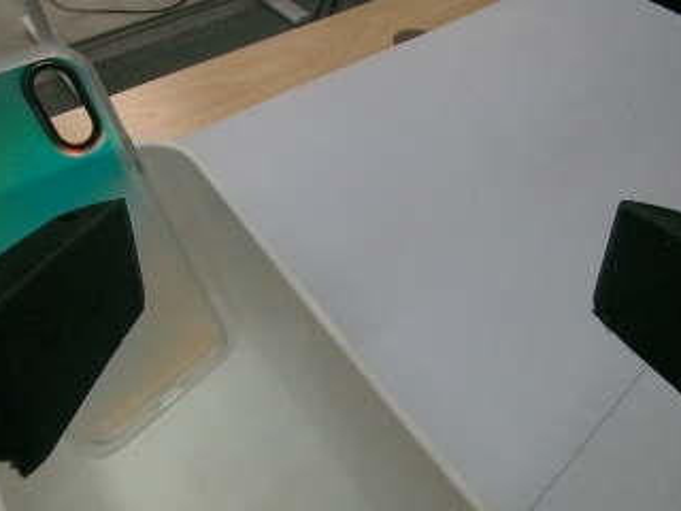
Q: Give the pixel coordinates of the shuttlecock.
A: I can't tell, because I don't see any shuttlecock.
Q: camera to point (196, 50) distance pls
I need it in meters.
A: I'd say 1.542m.
Q: Roughly how far is the teal phone case near (3, 192) from point (256, 397) in the actual scene? I need it in meters.
A: About 0.132m, straight-line.
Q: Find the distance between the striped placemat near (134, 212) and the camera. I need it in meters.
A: I can't tell, because I don't see any striped placemat.
